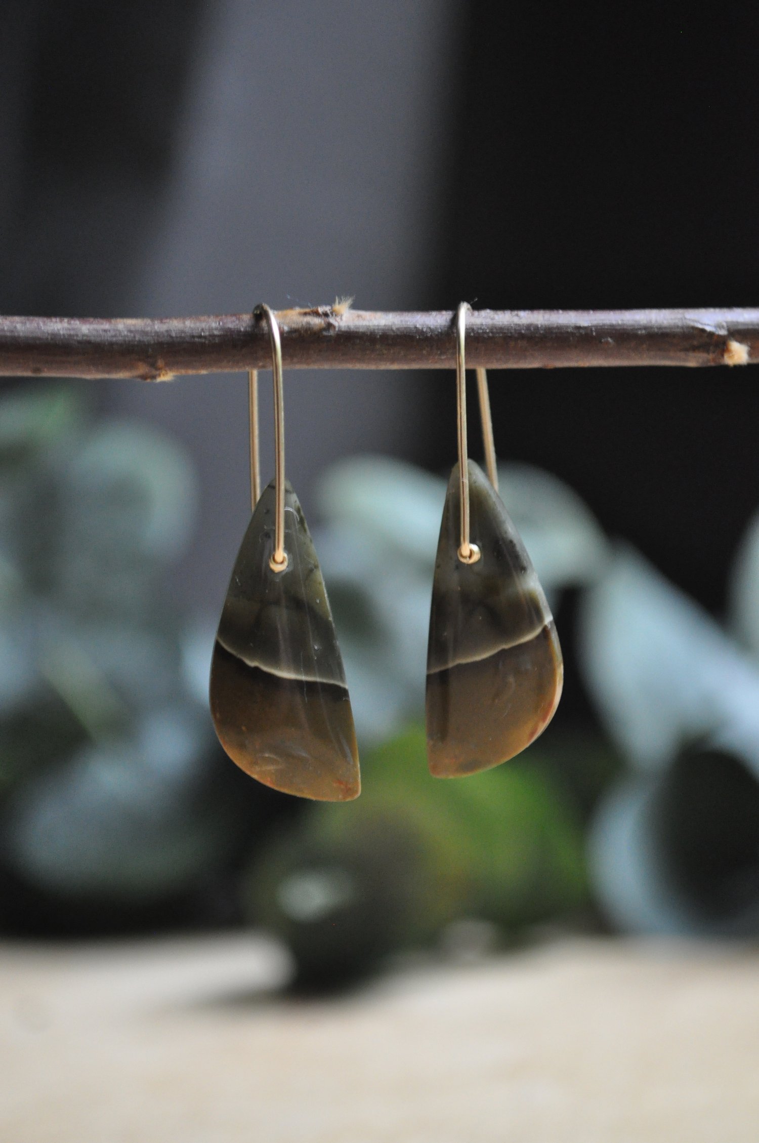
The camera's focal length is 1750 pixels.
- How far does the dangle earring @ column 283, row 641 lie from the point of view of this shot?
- 168 mm or so.
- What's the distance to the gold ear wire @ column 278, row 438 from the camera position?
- Its depth is about 168 mm.
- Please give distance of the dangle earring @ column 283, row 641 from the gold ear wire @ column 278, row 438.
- It's about 20 mm.
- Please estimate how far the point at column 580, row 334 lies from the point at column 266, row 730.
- Somewhere around 48 mm.
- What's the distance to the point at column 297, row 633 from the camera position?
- Roughly 168 mm from the viewpoint.
